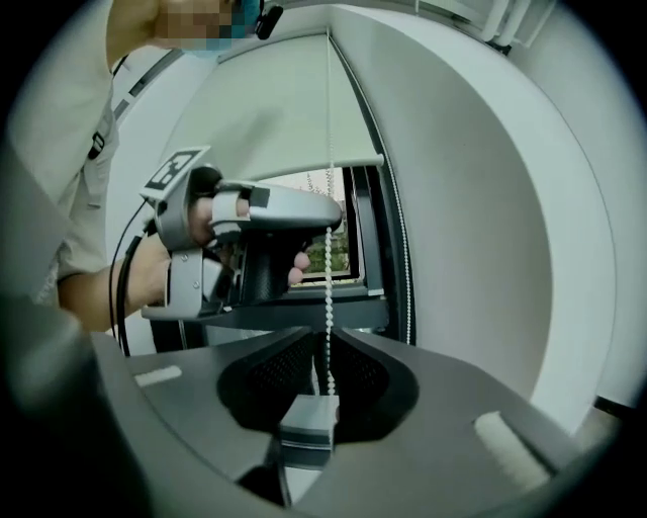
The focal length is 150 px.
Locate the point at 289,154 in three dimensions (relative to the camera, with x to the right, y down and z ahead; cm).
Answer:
(-7.3, -21.4, 28.6)

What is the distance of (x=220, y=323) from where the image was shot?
0.326 meters

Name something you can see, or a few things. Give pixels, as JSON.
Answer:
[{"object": "chain", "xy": [330, 293]}]

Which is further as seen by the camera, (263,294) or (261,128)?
(261,128)

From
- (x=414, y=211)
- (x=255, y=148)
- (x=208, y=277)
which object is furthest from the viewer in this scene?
(x=255, y=148)

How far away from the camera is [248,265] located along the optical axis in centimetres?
13.6

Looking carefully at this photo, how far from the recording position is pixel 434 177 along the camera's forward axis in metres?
0.164

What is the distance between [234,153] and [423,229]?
441 millimetres

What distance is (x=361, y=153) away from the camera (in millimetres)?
270

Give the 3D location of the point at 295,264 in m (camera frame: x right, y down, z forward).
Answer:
(-0.026, 0.008, 0.139)

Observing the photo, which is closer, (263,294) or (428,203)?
(263,294)

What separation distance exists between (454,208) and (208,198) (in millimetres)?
244

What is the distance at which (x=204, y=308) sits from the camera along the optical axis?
9.5cm

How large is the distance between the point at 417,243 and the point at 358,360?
0.762 ft

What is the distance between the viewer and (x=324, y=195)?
0.122 meters

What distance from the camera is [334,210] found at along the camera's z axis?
0.406 feet

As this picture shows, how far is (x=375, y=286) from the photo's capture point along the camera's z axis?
299 millimetres

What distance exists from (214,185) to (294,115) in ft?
1.170
